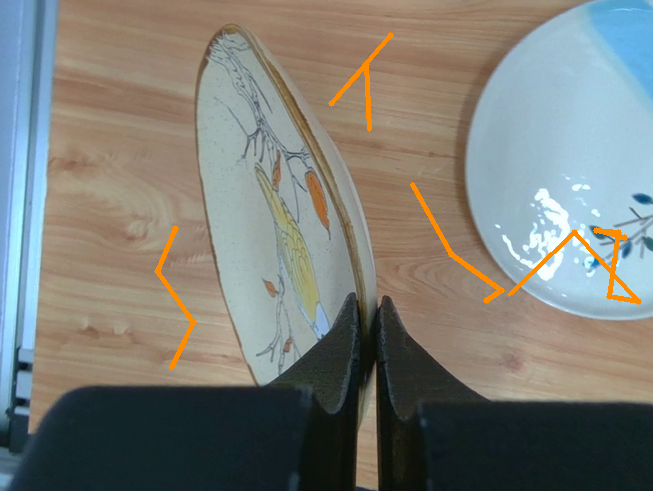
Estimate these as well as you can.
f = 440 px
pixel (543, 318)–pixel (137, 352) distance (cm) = 30
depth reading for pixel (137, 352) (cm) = 34
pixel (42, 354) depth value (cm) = 35
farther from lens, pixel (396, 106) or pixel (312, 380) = pixel (396, 106)
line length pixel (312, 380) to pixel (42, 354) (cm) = 34
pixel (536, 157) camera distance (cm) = 28
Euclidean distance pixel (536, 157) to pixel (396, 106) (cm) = 10
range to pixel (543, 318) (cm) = 30
